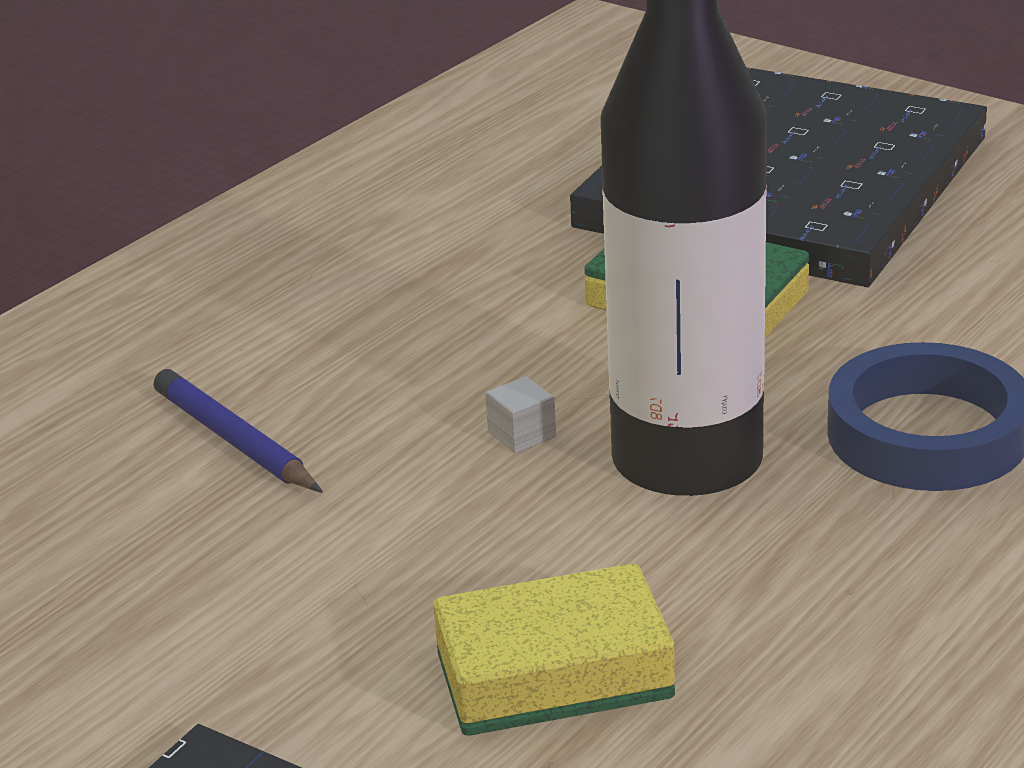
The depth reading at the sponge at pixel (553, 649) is 36.2 in.
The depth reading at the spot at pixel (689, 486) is 41.7 in.
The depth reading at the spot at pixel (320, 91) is 133.3 in.
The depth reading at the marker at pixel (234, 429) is 43.7 in.
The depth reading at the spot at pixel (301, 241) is 51.5 in.
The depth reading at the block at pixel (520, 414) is 42.9 in.
